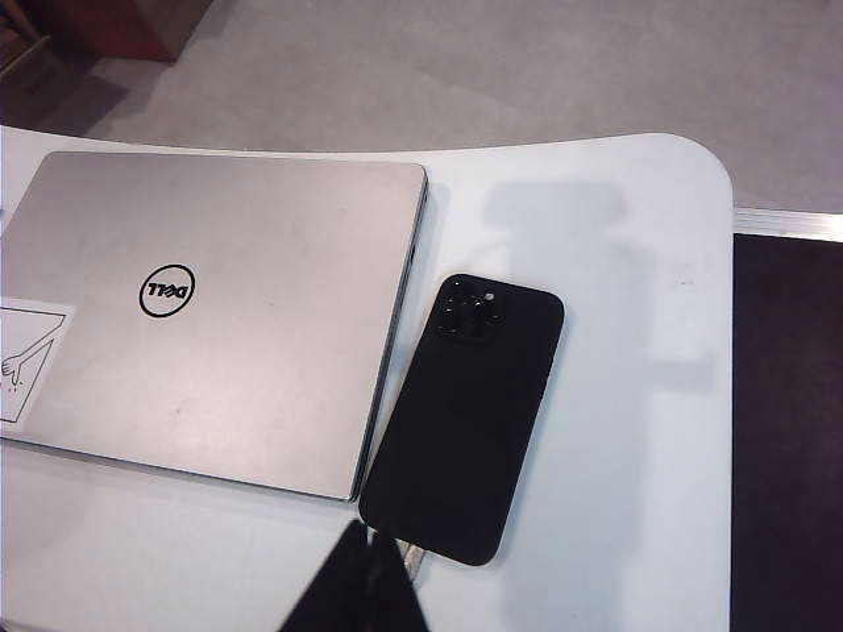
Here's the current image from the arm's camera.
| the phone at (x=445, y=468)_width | 8 centimetres. |
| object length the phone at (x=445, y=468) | 16 centimetres. |
